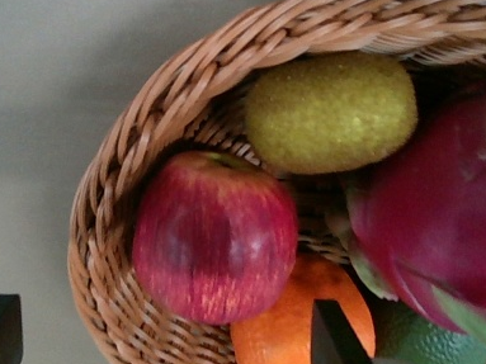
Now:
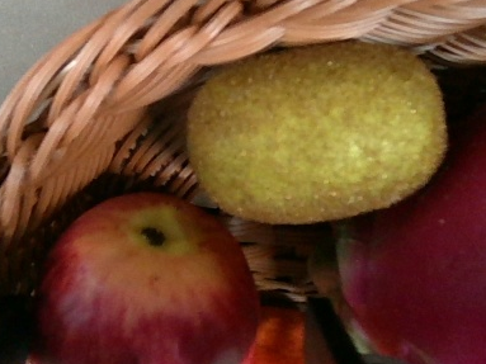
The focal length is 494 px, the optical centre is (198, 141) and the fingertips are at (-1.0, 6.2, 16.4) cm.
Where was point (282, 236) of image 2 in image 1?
[305, 198]
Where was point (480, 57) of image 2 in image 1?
[445, 62]
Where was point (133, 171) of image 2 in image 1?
[200, 144]
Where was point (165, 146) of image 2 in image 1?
[220, 128]
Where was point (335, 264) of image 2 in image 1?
[345, 208]
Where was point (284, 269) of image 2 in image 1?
[306, 224]
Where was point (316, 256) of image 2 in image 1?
[331, 210]
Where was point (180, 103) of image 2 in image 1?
[235, 94]
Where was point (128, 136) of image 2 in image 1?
[195, 120]
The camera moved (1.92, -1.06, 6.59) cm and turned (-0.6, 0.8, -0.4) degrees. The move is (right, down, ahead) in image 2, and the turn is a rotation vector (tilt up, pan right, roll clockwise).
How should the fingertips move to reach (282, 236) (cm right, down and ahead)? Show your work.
Same point in image 1: (305, 198)
Lens distortion: small
Without the rotation = (305, 198) rotated by (0.6, -0.8, 0.4) degrees = (297, 193)
Shift in y = 193 − 236 = -43 px
Pixels from centre = 193 − 141 = 52 px
Depth = (focal length × move down − pixels from centre × move ahead) / shift = (494 × (-1.06) − 52 × 6.59) / (-43) = (-523.64 − 342.68) / (-43) = -866.32 / (-43) = 20.1 cm
Right of the camera = (x − centre x) × depth / focal length = (282 − 198) × 20.1 / 494 = 3.4 cm
Down from the camera = (y − centre y) × depth / focal length = (236 − 141) × 20.1 / 494 = 3.9 cm
From the fingertips = (right, down, depth) − fingertips = (3.4, 3.9, 20.1) − (-1.0, 6.2, 16.4) = (4.4, -2.3, 3.7) cm
Between the fingers? no
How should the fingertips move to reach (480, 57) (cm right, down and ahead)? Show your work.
Same point in image 1: (445, 62)
Lens distortion: small
Without the rotation = (445, 62) rotated by (0.6, -0.8, 0.4) degrees = (437, 59)
Shift in x = 437 − 480 = -43 px
Pixels from centre = 437 − 198 = 239 px
Depth = (focal length × move right − pixels from centre × move ahead) / shift = (494 × 1.92 − 239 × 6.59) / (-43) = (948.48 − 1575.01) / (-43) = -626.53 / (-43) = 14.6 cm
Right of the camera = (x − centre x) × depth / focal length = (480 − 198) × 14.6 / 494 = 8.3 cm
Down from the camera = (y − centre y) × depth / focal length = (57 − 141) × 14.6 / 494 = -2.5 cm
From the fingertips = (right, down, depth) − fingertips = (8.3, -2.5, 14.6) − (-1.0, 6.2, 16.4) = (9.3, -8.7, -1.8) cm
Between the fingers? no
